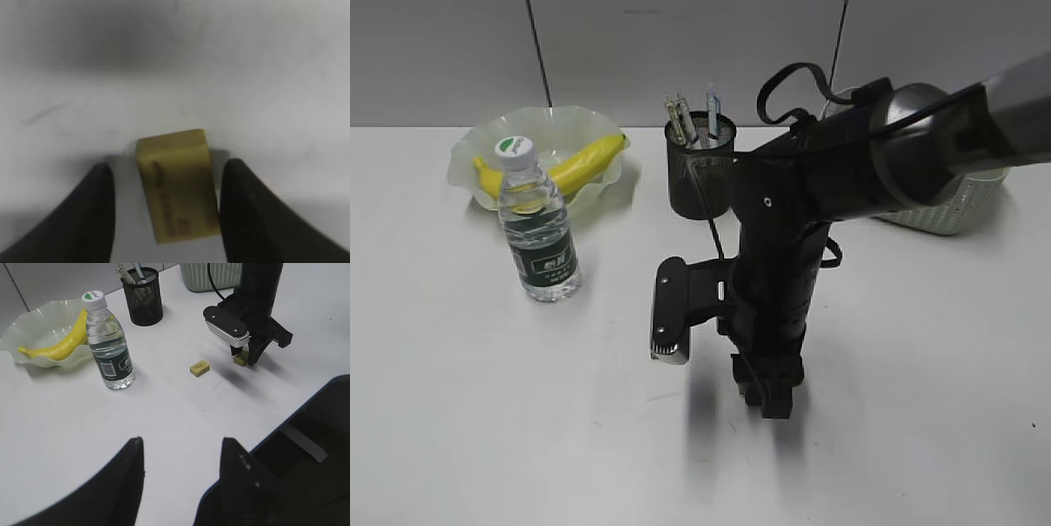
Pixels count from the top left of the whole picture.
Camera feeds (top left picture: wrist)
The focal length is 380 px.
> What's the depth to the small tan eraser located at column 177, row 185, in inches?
4.4
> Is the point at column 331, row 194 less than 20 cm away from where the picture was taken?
Yep.
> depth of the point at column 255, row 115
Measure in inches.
4.5
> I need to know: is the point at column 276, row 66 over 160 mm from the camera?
Nope.
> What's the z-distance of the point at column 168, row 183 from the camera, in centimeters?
11.2
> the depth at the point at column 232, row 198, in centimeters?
10.5
